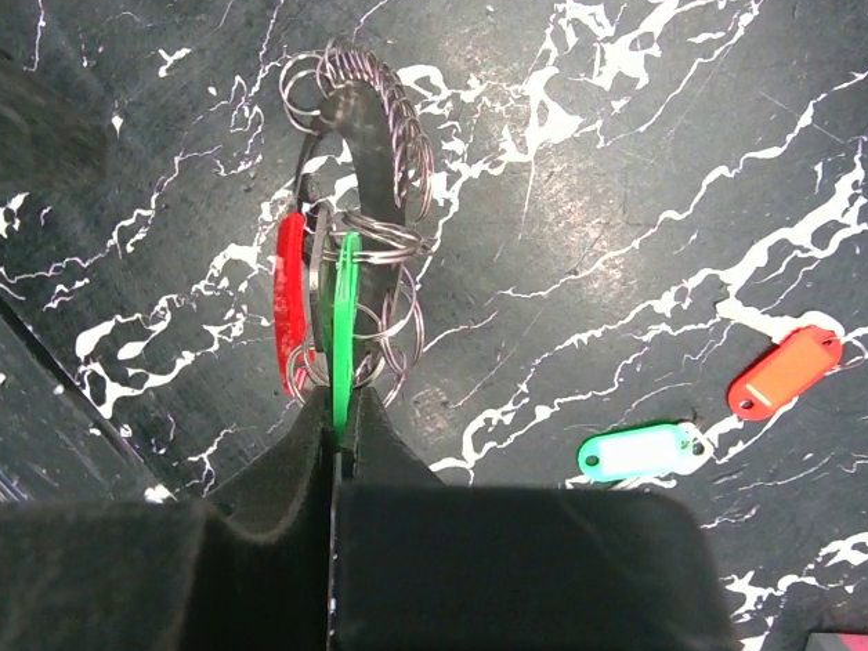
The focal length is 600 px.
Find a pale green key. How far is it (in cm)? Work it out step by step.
Location: (639, 452)
Opposite edges: (576, 461), (701, 443)
Size in the image = √((701 − 576)² + (461 − 443)²) = 126 px
True size ≈ 5.5 cm
Depth = focal length × true size / size in the image = 600 × 5.5 / 126 = 26.2 cm
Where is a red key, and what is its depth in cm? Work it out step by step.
Location: (785, 372)
Opposite edges: (767, 351), (800, 394)
Size in the image = √((800 − 767)² + (394 − 351)²) = 54 px
True size ≈ 2.3 cm
Depth = focal length × true size / size in the image = 600 × 2.3 / 54 = 25.6 cm
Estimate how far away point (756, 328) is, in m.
0.25
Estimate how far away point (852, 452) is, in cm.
26.1
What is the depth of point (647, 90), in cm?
22.4
